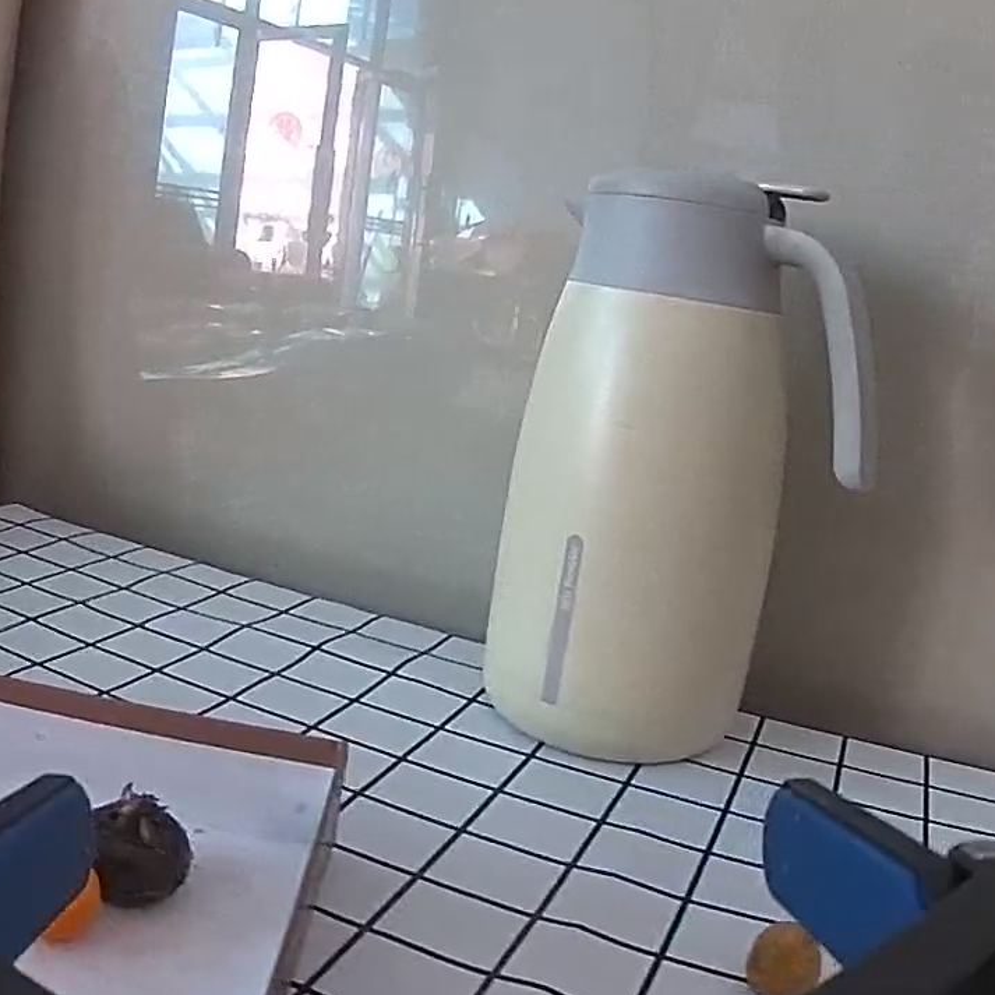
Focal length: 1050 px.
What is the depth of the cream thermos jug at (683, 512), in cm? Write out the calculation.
Actual size: about 27.5 cm
Opposite edges: (636, 760), (748, 182)
Size in the image = sqrt((748 - 636)^2 + (760 - 182)^2) = 589 px
Depth = focal length * actual size / size in the image = 1050 * 27.5 / 589 = 49.0 cm
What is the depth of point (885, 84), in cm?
50.7
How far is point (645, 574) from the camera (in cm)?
46.6
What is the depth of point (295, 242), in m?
0.687
